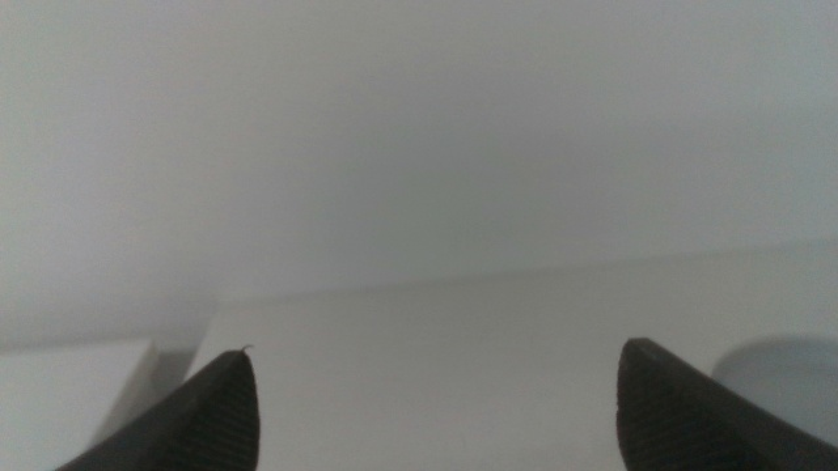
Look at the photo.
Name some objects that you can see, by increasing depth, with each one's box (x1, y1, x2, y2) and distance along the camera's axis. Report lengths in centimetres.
1. gray round bowl: [711, 338, 838, 446]; 50.5 cm
2. white box: [0, 340, 157, 471]; 56.8 cm

